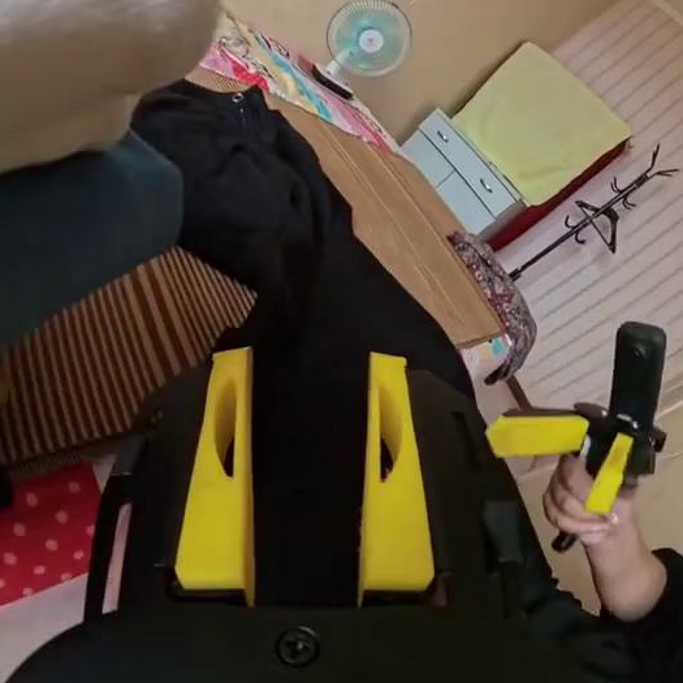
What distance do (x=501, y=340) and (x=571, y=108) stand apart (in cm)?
270.0

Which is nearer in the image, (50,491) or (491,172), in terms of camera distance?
(50,491)

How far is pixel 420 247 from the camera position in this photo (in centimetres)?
116.7

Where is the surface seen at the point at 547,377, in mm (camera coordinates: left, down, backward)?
(-2093, 345, -3396)

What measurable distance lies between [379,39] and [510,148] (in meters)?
1.740

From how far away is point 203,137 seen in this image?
1.947ft

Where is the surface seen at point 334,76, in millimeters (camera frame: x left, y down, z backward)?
(16, -1620, -1913)

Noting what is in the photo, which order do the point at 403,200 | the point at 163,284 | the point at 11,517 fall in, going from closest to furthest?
1. the point at 11,517
2. the point at 163,284
3. the point at 403,200

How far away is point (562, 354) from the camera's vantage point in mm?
3270

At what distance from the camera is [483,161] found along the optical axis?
2.854 m

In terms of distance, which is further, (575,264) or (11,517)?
(575,264)

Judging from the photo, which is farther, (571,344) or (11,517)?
(571,344)

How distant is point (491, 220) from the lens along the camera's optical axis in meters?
2.922

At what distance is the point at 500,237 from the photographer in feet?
10.698

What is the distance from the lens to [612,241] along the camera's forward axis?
8.821 feet

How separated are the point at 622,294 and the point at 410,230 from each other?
2921 millimetres

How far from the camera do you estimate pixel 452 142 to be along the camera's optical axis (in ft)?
9.671

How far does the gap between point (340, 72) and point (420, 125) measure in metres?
1.404

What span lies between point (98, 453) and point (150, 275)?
209 millimetres

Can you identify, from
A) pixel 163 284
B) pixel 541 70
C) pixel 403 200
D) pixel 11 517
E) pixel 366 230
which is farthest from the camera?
pixel 541 70

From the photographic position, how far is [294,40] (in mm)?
1828

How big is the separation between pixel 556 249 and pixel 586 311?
65.3 cm

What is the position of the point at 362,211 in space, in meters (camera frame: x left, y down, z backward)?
(-0.061, -0.362, -0.989)
